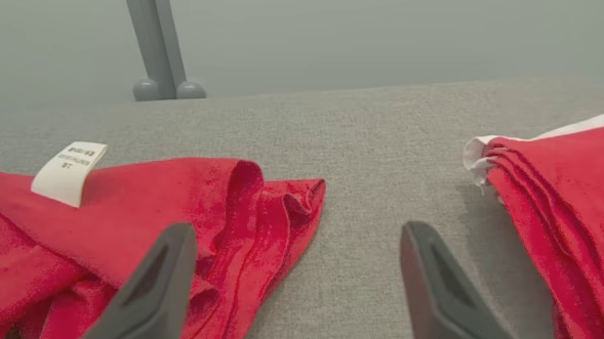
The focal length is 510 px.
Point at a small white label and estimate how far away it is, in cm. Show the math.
Pixel: (63, 176)
Edges: (53, 198), (80, 142)
Size in pixels = sqrt((80 - 53)^2 + (198 - 142)^2) = 62 px
True size: about 2.8 cm
Depth = focal length * true size / size in pixels = 510 * 2.8 / 62 = 23.0 cm
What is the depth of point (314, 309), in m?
0.22
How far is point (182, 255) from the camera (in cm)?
9.6
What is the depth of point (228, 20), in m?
0.66
